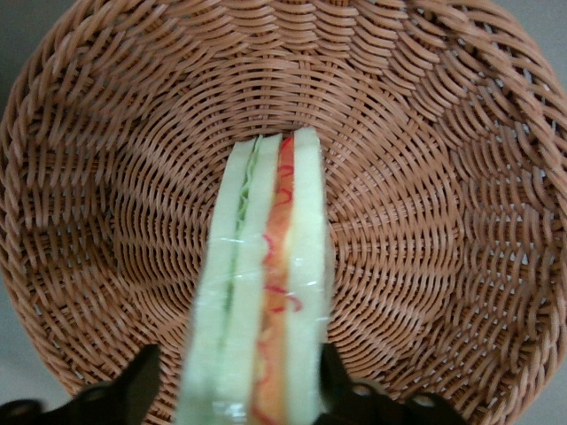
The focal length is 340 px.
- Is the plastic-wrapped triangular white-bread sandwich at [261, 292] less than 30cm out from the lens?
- yep
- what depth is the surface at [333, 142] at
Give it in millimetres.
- 192mm
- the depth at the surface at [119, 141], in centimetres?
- 20.0cm
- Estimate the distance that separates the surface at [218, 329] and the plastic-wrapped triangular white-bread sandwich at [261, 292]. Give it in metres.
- 0.022m
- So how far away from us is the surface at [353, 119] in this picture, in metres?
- 0.187m
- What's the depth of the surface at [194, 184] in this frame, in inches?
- 8.0in
